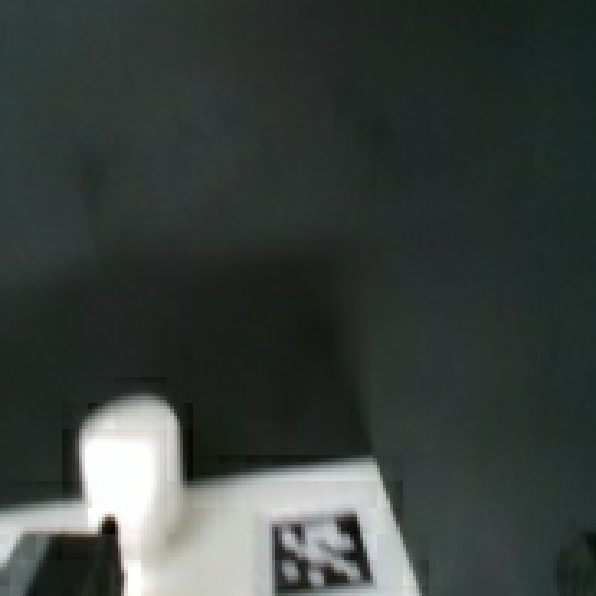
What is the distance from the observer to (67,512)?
13.2cm

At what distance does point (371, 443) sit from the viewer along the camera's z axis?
5.42 inches

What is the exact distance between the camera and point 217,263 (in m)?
0.129

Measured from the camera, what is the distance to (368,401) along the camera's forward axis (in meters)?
0.136

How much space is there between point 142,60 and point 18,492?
0.070 meters

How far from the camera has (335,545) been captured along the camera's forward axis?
0.113 m

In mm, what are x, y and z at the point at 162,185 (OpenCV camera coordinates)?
(-33, -15, 125)

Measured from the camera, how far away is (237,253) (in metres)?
0.129

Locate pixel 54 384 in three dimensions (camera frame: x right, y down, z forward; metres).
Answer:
(-0.061, 0.012, 0.130)

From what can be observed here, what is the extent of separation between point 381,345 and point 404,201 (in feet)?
0.071

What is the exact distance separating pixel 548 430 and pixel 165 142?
10.9 centimetres

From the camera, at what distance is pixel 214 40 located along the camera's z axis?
0.122 m

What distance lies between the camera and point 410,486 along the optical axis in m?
0.140

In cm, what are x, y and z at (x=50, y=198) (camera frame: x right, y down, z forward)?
(-5.9, -1.3, 12.4)

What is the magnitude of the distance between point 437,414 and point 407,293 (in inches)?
0.82

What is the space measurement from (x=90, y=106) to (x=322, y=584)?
81 mm

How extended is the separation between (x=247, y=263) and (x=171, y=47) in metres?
0.034

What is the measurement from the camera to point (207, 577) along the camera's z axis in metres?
0.107
